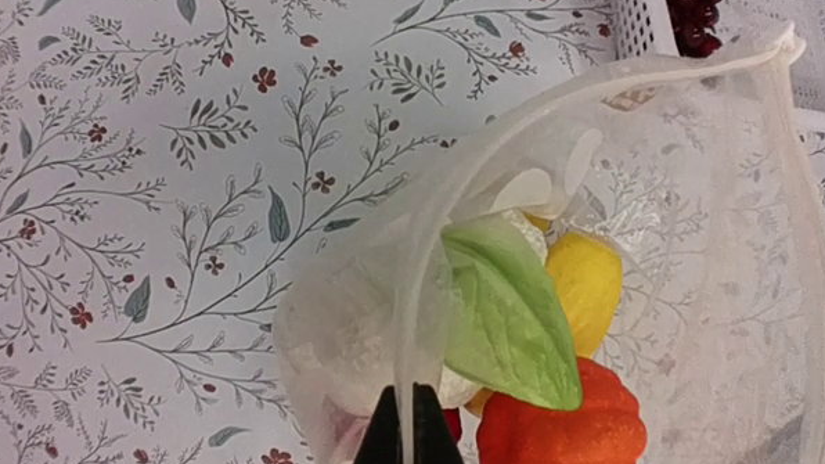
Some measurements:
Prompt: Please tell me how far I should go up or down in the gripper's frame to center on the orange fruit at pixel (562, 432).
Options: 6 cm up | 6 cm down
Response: 6 cm down

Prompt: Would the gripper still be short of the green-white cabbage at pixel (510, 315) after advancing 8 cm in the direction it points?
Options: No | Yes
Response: No

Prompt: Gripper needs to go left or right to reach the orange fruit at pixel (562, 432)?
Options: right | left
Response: right

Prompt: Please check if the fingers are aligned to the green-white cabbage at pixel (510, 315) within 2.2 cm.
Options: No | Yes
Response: No

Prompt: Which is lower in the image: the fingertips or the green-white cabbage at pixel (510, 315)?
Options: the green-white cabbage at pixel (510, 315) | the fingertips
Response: the fingertips

